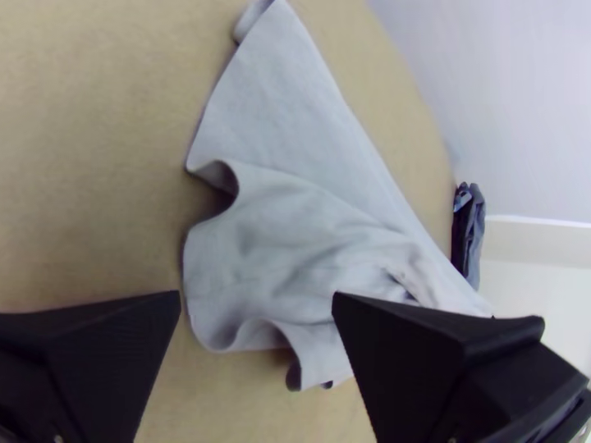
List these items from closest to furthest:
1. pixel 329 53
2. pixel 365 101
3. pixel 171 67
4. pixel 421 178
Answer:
pixel 171 67
pixel 329 53
pixel 365 101
pixel 421 178

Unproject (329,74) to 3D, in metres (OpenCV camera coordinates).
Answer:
(0.028, -0.106, 0.185)

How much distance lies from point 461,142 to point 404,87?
0.41m

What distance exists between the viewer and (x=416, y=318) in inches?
2.58

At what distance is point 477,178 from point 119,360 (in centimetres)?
99.7

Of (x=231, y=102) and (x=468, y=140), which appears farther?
(x=468, y=140)

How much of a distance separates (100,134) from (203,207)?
5.8cm

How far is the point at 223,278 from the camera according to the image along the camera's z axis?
0.13 metres

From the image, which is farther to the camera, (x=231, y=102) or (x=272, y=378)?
(x=272, y=378)

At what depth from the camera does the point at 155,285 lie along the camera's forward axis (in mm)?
110

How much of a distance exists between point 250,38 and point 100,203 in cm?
12.0

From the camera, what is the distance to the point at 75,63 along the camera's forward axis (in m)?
0.07

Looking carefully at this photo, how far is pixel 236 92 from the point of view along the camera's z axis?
0.443 ft

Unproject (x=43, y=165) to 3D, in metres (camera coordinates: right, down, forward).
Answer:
(-0.091, -0.022, 0.072)

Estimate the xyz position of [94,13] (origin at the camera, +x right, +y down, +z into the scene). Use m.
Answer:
(-0.083, -0.094, 0.075)

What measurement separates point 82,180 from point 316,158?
13.5 cm

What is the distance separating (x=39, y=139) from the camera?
69 mm

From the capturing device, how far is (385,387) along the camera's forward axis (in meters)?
0.07

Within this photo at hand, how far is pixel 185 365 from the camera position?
0.12m

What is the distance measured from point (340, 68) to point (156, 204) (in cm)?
19.3

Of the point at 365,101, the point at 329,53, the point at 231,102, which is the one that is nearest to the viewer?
the point at 231,102

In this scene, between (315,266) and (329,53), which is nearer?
(315,266)

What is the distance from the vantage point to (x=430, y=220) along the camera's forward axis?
0.45 metres
